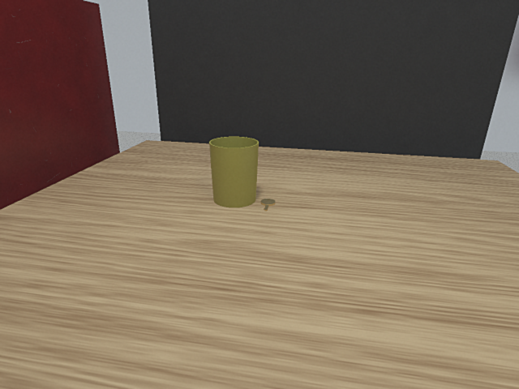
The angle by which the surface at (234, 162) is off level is 88 deg.
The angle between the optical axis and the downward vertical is 68 deg.
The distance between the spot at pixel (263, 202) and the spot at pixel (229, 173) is 8.2 cm.
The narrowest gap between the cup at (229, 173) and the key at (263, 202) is 1.0 cm.
